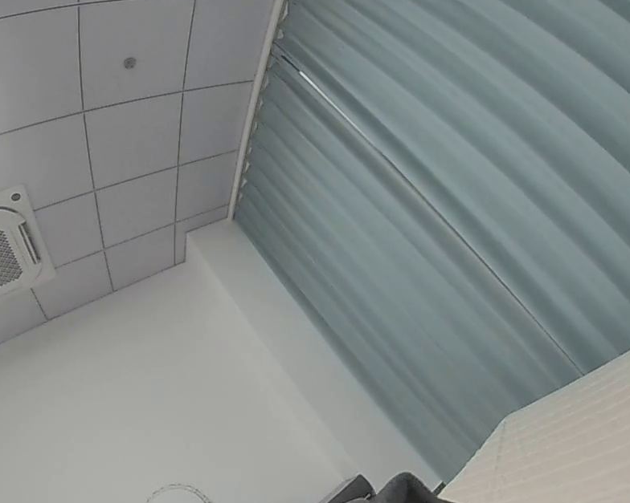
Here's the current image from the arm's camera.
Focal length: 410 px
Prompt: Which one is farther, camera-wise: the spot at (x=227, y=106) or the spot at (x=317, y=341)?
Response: the spot at (x=317, y=341)

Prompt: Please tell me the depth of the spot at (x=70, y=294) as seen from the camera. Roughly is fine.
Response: around 10 ft

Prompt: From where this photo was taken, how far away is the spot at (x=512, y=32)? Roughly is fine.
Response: around 5 ft

